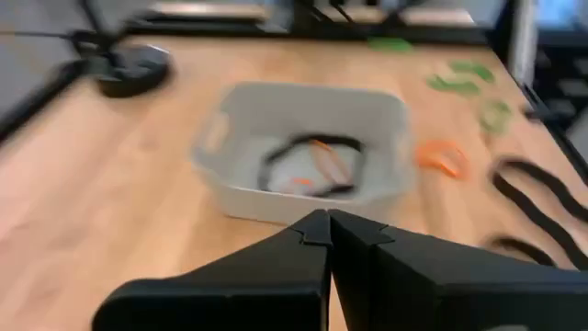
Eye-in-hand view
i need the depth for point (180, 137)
Estimated at 40 cm.
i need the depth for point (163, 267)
Estimated at 28 cm.
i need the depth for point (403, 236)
Estimated at 7 cm.
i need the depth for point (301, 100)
Estimated at 35 cm.
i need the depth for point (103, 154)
Estimated at 38 cm.
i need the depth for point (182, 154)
Estimated at 38 cm.
